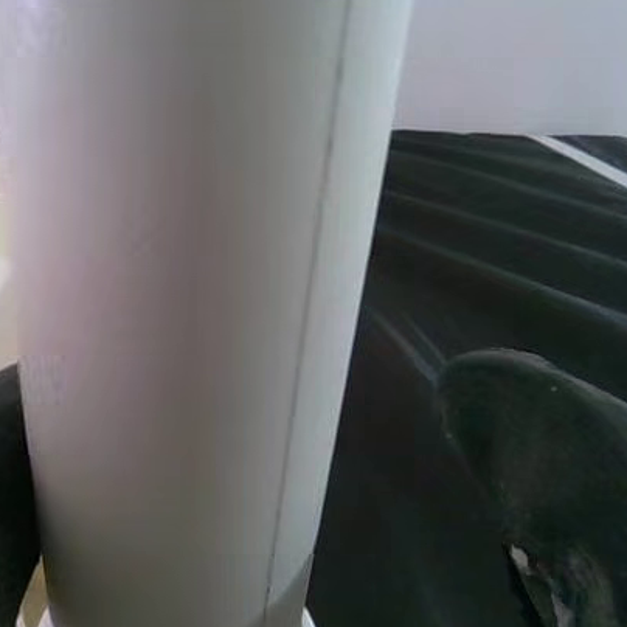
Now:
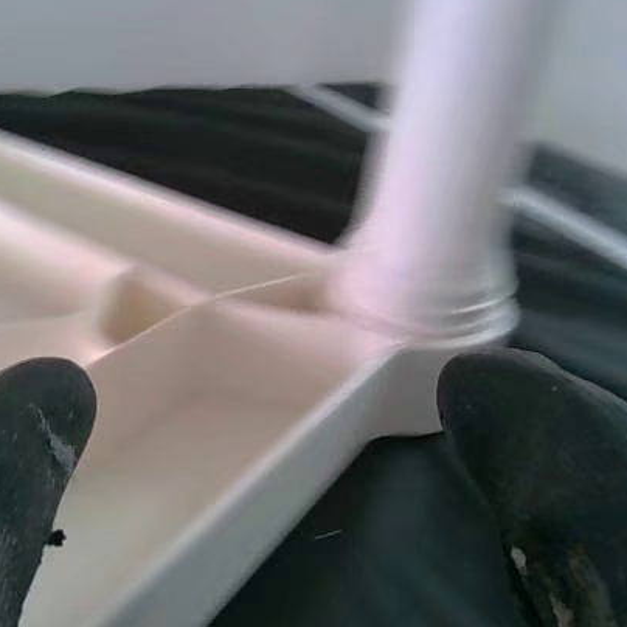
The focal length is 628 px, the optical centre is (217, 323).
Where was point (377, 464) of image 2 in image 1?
hidden
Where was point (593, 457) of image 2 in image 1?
on the gripper
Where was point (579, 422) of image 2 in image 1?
on the gripper
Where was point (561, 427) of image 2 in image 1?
on the gripper
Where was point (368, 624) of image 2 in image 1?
hidden
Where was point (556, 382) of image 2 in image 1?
on the gripper
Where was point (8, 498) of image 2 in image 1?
on the gripper
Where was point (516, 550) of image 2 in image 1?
on the gripper
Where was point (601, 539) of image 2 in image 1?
on the gripper
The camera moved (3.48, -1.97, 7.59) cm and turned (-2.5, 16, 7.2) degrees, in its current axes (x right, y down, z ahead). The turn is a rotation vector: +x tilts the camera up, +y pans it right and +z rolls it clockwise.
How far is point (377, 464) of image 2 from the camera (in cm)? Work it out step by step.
Same point in image 1: hidden, so can't triangulate
Depth by eye ≈ 22.5 cm
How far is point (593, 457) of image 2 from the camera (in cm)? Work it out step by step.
Same point in image 1: it moves with the camera, so can't triangulate
Depth by eye ≈ 6.8 cm
